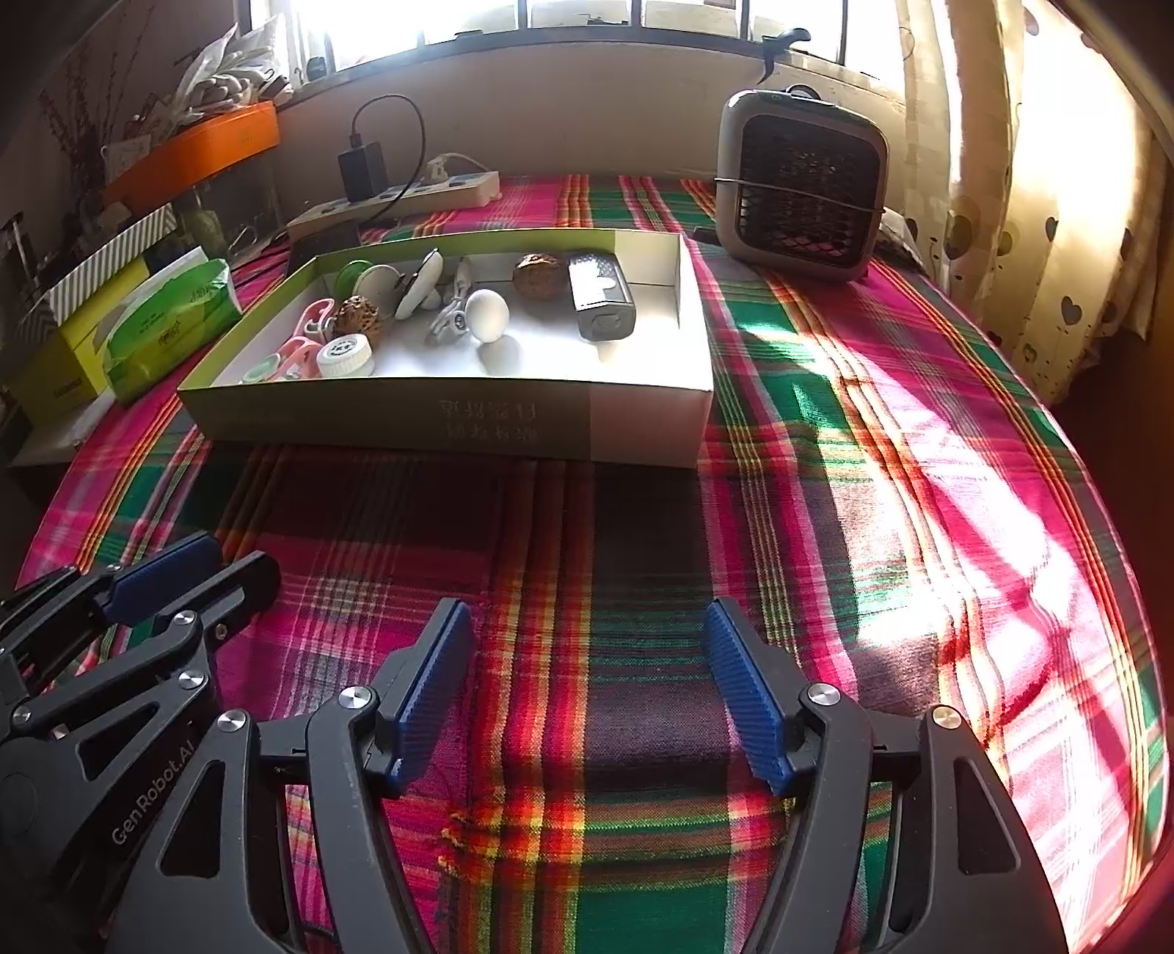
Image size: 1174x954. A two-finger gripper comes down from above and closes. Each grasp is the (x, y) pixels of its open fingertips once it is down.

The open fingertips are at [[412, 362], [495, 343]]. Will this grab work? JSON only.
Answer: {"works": false, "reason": "finger_hits_object"}

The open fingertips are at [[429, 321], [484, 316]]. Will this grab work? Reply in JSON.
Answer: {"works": false, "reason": "misses"}

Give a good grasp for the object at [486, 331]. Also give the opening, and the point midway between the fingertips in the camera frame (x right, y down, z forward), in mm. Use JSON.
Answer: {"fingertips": [[449, 341], [531, 325]], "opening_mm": 40, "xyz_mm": [-46, -78, 207]}

